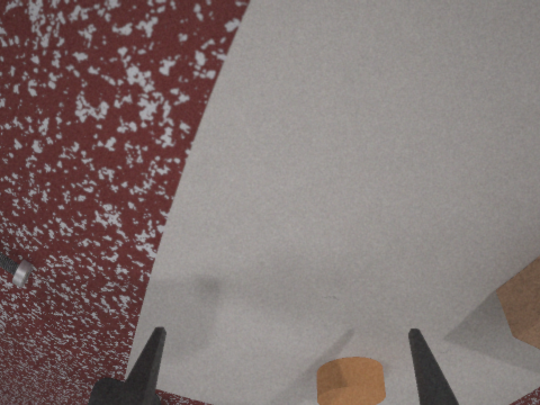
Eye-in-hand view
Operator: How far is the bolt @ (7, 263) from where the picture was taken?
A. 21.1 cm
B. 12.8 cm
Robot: B. 12.8 cm
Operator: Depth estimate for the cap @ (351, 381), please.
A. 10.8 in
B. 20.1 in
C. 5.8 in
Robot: C. 5.8 in
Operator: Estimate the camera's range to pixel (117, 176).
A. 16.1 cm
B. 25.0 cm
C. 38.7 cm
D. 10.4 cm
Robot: D. 10.4 cm
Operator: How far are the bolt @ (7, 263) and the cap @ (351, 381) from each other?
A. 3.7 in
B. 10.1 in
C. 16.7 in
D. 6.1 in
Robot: D. 6.1 in
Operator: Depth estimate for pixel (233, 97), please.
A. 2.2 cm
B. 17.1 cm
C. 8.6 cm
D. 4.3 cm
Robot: C. 8.6 cm
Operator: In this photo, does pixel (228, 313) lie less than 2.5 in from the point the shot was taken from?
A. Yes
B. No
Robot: B. No
